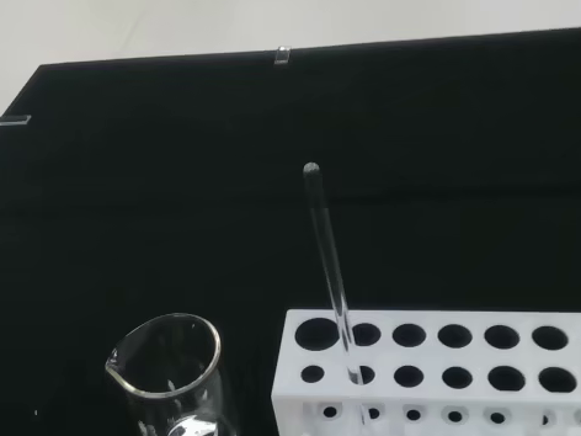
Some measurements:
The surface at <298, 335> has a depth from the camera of 50.1 centimeters.
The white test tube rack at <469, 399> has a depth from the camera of 43.6 centimeters.
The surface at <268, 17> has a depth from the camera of 260.6 centimeters.
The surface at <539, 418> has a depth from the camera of 43.7 centimeters.
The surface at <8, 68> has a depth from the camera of 249.1 centimeters.
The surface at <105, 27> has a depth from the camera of 266.1 centimeters.
